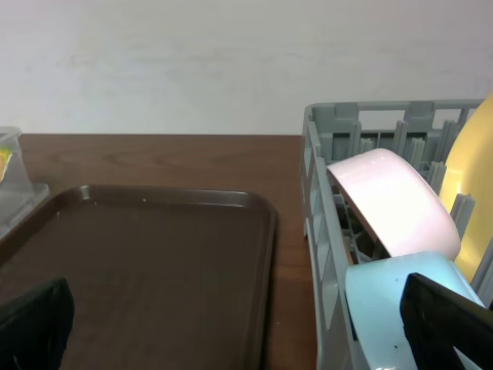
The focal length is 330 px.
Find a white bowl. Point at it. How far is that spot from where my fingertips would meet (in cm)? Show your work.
Where the fingertips would meet: at (229, 306), depth ~ 9.5 cm
White bowl: at (393, 201), depth ~ 22.4 cm
Ahead = object depth - fingertip depth = 22.4 - 9.5 = 12.9 cm
Right of the fingertips ~ 11.1 cm
Down from the fingertips ~ -2.2 cm
Total distance = sqrt(ahead**2 + right**2 + down**2) = sqrt(12.9**2 + 11.1**2 + (-2.2)**2) = 17.2 cm
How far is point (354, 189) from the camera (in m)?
0.235
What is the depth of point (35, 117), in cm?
67.2
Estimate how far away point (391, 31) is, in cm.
49.6
